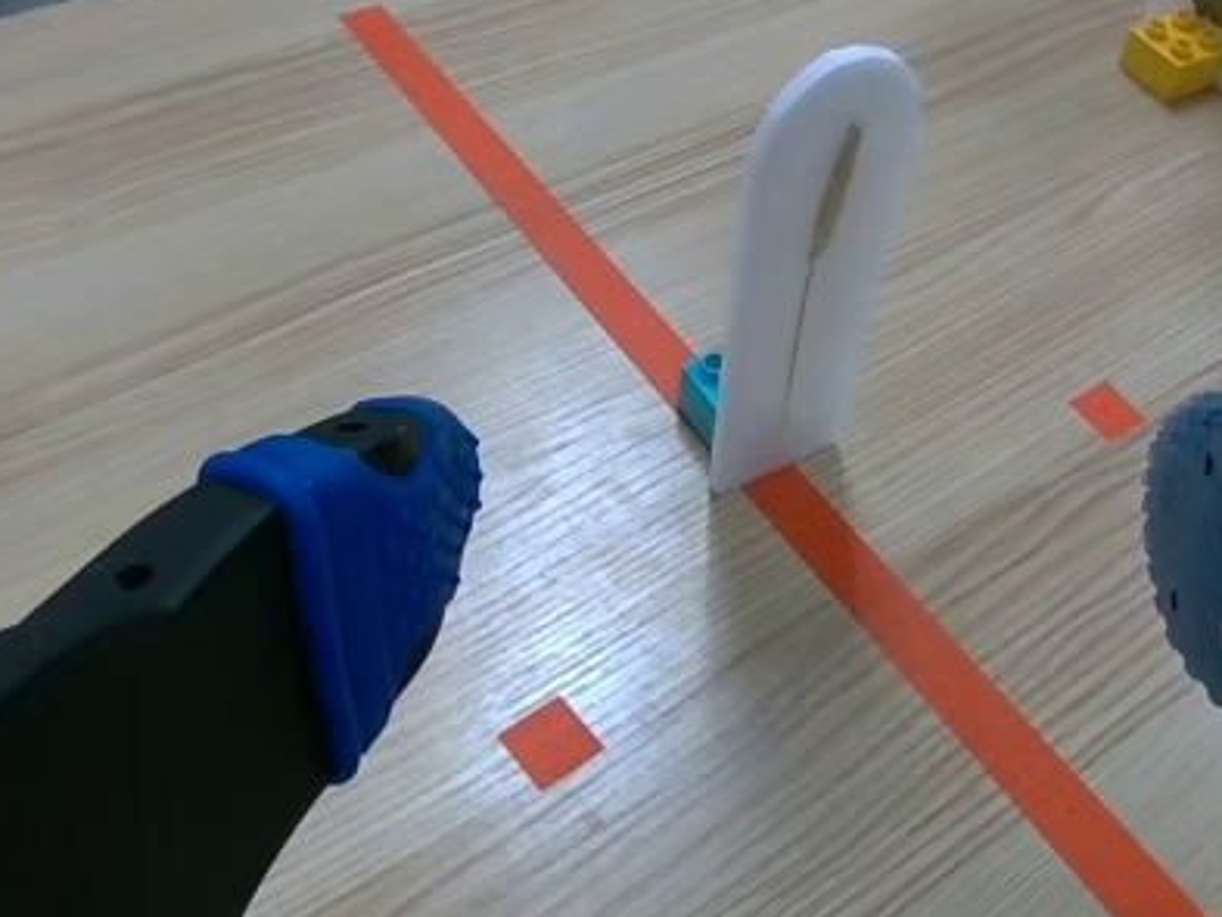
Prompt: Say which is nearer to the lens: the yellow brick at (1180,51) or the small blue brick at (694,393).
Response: The small blue brick.

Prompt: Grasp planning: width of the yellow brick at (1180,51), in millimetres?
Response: Approx. 41 millimetres.

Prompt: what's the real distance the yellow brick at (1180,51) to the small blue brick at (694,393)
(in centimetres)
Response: Approx. 29.2 centimetres.

